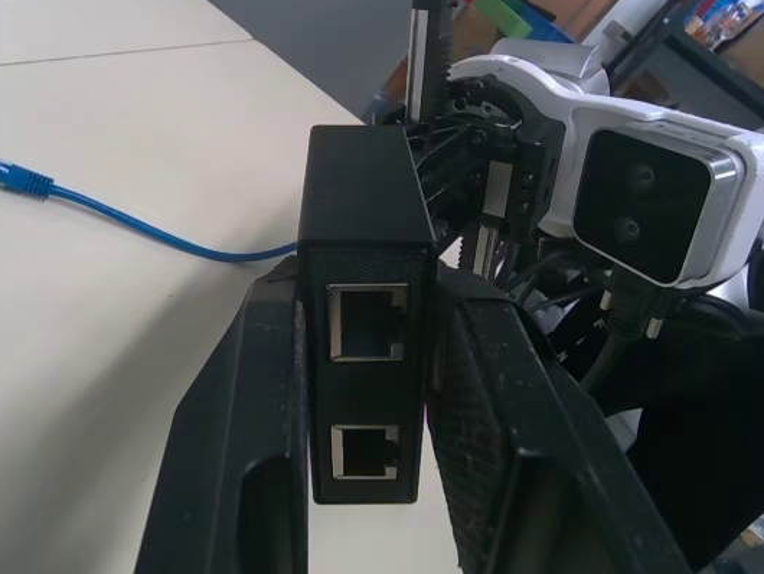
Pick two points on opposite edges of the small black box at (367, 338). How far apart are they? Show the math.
True span ≈ 7.1 cm
Opposite edges: (367, 127), (367, 502)
Span in the image = 502 - 127 = 375 px
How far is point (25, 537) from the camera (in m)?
0.161
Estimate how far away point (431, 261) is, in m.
0.082
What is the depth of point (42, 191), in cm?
25.3
